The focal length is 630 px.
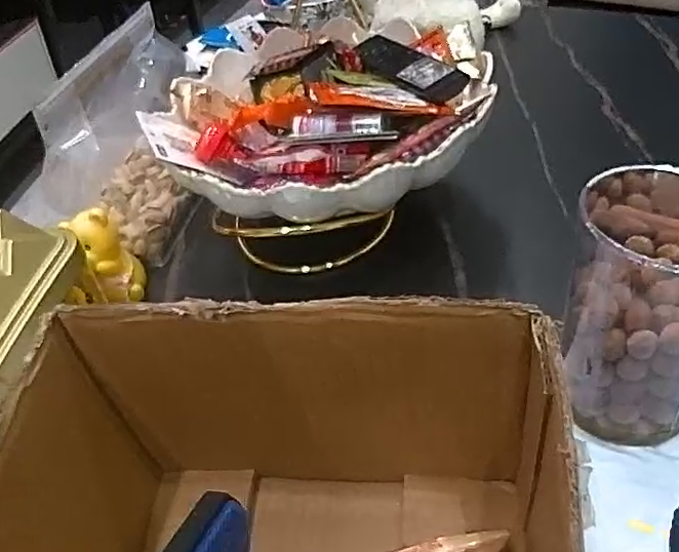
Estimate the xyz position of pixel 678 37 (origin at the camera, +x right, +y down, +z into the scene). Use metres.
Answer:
(0.472, -0.358, 0.772)

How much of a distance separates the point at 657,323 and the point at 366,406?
152 mm

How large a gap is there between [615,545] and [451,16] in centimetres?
56.9

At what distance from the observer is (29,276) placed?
1.276 feet

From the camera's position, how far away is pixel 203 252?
55.5cm

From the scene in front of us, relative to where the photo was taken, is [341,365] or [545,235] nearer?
[341,365]

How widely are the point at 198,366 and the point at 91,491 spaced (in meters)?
0.094

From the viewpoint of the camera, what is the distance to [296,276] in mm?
511

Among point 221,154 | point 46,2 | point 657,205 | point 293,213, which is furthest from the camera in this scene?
point 46,2

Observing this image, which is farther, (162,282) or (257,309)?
(162,282)

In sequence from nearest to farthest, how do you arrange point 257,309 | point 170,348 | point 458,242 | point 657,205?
point 257,309 < point 170,348 < point 657,205 < point 458,242

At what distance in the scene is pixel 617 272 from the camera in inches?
11.18

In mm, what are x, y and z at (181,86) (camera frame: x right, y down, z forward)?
(-144, -165, 529)

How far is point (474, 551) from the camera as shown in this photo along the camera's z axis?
0.274 metres

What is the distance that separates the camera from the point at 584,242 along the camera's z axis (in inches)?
11.96

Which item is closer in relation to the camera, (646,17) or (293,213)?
(293,213)

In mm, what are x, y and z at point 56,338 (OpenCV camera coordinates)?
(-141, 28, 289)

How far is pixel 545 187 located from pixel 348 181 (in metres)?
0.204

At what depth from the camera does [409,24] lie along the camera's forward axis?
0.574 metres

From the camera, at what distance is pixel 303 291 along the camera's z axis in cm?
49.7

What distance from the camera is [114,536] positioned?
0.316 meters

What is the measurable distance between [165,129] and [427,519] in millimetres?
350

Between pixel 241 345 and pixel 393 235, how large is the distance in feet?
0.884
